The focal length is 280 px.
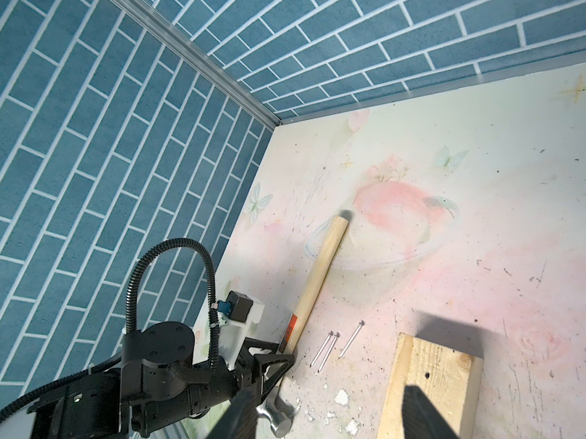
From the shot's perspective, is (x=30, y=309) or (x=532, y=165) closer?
(x=532, y=165)

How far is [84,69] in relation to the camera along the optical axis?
631 mm

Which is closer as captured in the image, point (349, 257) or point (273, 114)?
point (349, 257)

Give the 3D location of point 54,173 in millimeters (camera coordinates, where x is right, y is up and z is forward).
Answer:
(-467, 81, 620)

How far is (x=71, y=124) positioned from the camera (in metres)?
0.628

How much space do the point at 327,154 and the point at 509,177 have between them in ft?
1.140

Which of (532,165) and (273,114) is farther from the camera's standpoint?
(273,114)

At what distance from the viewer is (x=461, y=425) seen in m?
0.234

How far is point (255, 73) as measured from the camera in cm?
70.3

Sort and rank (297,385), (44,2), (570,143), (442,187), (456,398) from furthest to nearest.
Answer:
(44,2) → (297,385) → (442,187) → (570,143) → (456,398)

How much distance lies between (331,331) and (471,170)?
293 mm

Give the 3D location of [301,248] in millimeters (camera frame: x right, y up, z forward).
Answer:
(20, -54, 551)

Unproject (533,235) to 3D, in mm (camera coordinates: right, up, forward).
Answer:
(260, -16, 279)

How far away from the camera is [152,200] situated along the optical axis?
0.722 meters

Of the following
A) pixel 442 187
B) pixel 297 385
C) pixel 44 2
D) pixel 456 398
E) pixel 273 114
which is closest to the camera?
pixel 456 398

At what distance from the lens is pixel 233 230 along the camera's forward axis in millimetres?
780

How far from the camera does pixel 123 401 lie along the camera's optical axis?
268 mm

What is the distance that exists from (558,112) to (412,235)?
21.3cm

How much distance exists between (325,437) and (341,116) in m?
0.545

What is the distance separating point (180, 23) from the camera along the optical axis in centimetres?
66.6

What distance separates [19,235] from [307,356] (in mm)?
592

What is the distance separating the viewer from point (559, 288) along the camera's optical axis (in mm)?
247

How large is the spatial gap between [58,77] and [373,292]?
0.696 meters
